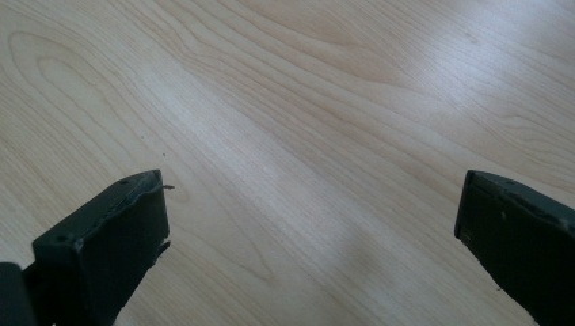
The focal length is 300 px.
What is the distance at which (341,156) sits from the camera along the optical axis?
14.3 cm

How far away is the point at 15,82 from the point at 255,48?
114mm

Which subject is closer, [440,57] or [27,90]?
[27,90]

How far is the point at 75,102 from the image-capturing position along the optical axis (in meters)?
0.135

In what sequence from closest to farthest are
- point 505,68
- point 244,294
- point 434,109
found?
point 244,294
point 434,109
point 505,68

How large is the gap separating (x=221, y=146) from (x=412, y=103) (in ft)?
0.347

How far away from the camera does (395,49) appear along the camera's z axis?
17.7 centimetres

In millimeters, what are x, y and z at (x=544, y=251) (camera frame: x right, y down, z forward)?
(54, 19, 62)

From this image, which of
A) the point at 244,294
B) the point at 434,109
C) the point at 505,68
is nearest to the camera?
the point at 244,294

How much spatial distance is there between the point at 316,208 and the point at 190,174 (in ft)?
0.188

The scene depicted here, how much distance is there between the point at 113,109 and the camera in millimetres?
136

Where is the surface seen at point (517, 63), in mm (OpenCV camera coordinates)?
(147, -64, 187)

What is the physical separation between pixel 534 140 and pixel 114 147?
0.217 metres

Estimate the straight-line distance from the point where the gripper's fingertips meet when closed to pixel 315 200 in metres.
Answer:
0.022

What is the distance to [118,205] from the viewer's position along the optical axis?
68mm

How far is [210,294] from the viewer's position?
112 millimetres

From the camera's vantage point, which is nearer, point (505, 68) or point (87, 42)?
point (87, 42)

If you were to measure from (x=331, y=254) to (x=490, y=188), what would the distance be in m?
0.067

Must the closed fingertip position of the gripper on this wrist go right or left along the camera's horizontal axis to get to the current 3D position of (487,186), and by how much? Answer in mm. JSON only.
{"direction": "right", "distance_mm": 44}

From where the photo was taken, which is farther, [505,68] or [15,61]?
[505,68]

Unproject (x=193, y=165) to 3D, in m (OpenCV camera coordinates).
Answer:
(-0.042, 0.001, 0.131)

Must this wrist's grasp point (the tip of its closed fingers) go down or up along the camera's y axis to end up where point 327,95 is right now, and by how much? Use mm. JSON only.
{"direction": "up", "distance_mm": 42}

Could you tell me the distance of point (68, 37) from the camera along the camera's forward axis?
0.149 metres

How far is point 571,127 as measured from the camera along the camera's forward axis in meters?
0.171

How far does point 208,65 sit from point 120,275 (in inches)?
4.52

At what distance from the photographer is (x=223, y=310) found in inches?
4.34

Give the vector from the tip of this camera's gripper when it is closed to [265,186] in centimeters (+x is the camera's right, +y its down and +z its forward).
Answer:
(-1.9, 0.4, 1.9)
